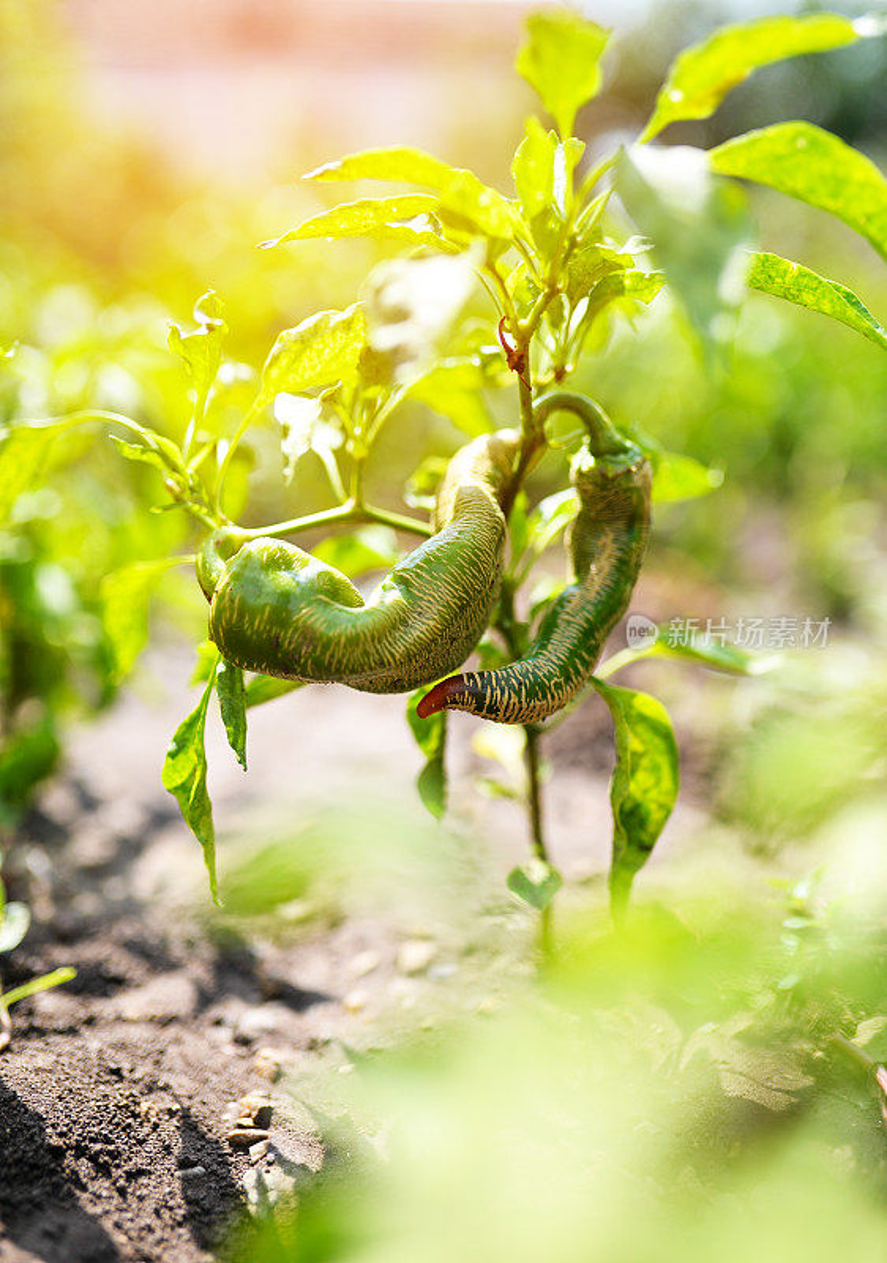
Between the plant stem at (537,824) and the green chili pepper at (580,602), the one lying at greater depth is the plant stem.
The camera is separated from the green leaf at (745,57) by 414 mm.
